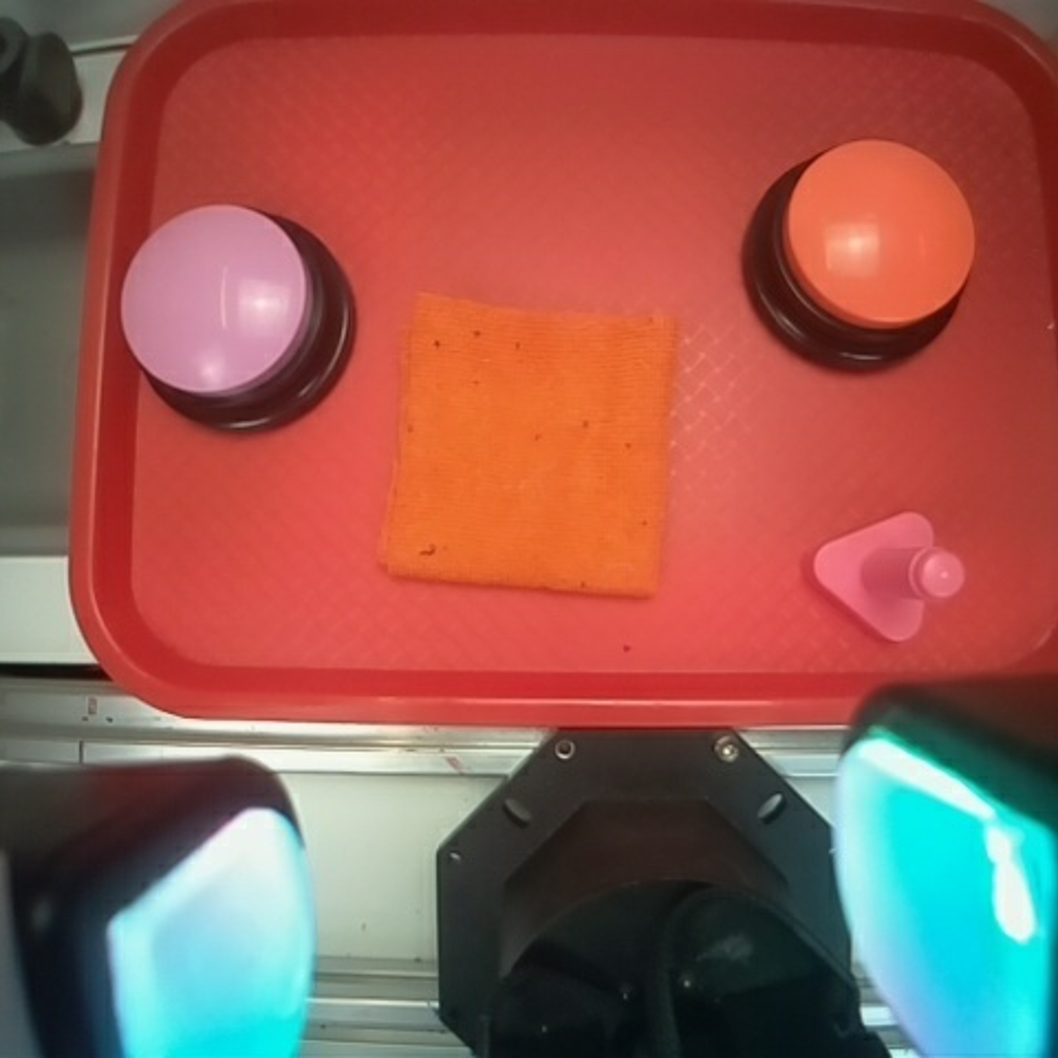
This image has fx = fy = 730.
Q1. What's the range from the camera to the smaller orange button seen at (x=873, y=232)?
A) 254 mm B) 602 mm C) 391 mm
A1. A

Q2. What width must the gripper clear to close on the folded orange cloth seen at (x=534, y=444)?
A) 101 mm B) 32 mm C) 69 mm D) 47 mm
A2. A

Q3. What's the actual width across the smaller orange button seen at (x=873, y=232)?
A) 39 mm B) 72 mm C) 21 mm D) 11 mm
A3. B

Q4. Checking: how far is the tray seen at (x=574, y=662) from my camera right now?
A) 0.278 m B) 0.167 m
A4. A

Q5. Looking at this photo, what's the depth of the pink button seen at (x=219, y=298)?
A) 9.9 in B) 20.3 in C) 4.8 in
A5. A

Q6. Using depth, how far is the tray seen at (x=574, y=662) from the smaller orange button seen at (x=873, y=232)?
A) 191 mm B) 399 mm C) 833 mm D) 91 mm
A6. A

